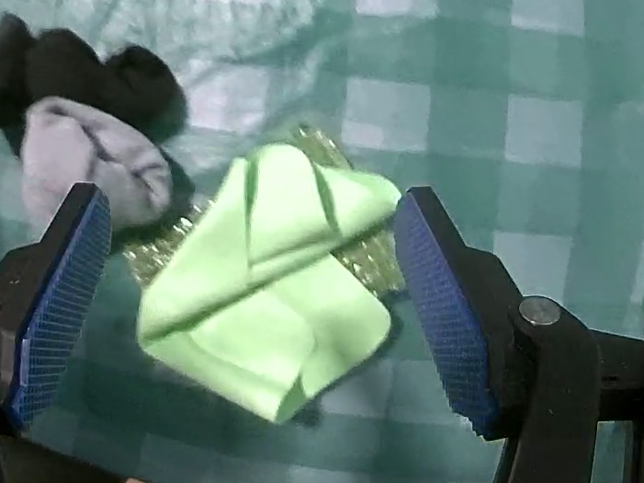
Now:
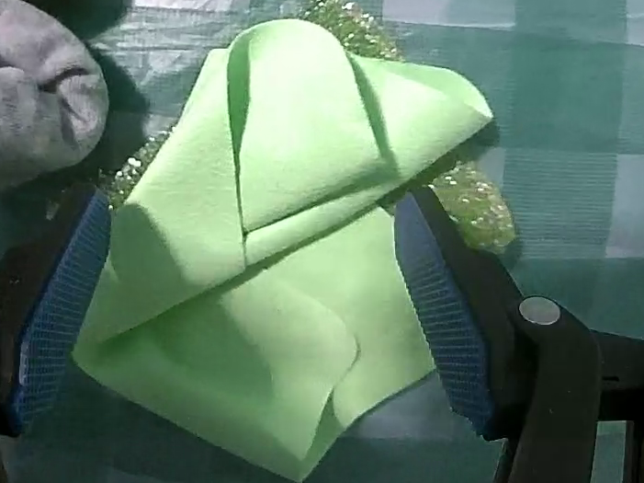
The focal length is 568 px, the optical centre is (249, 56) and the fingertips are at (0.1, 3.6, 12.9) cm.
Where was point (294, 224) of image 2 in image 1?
[280, 261]
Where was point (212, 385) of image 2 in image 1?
[225, 362]
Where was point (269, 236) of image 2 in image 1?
[264, 268]
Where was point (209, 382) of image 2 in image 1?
[223, 359]
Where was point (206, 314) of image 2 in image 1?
[222, 315]
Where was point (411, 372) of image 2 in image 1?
[351, 361]
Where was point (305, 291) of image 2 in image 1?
[285, 303]
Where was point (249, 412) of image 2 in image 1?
[247, 381]
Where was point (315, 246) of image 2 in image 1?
[292, 276]
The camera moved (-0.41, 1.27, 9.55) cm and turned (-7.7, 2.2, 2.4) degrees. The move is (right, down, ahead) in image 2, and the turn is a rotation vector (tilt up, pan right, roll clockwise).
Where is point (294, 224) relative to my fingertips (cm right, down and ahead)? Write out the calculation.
Same point in image 1: (280, 261)
Lens distortion: too large to triangulate
Depth by eye ~ 12.3 cm
Right of the camera = (x - centre x) * depth / focal length = (294 - 249) * 12.3 / 568 = 1.0 cm
Down from the camera = (y - centre y) * depth / focal length = (224 - 56) * 12.3 / 568 = 3.6 cm
From the fingertips = (right, down, depth) - fingertips = (1.0, 3.6, 12.3) - (0.1, 3.6, 12.9) = (0.9, 0.0, -0.6) cm
Between the fingers? yes
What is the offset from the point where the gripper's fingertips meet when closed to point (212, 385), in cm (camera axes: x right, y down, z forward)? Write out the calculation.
Same point in image 1: (225, 362)
Lens distortion: noticeable, but triangulation still works here
With the camera's turn undone = (225, 362) rotated by (7.7, -2.2, -2.4) degrees = (216, 271)
Parallax in y = 271 - 385 = -114 px
Pixels from centre = 271 - 56 = 215 px
Depth = (focal length * move down - pixels from centre * move ahead) / parallax = (568 * 1.27 - 215 * 9.55) / (-114) = (721.36 - 2053.25) / (-114) = -1331.89 / (-114) = 11.7 cm
Right of the camera ~ -0.9 cm
Down from the camera ~ 7.7 cm
From the fingertips = (right, down, depth) - fingertips = (-0.9, 7.7, 11.7) - (0.1, 3.6, 12.9) = (-1.0, 4.1, -1.2) cm
Between the fingers? no
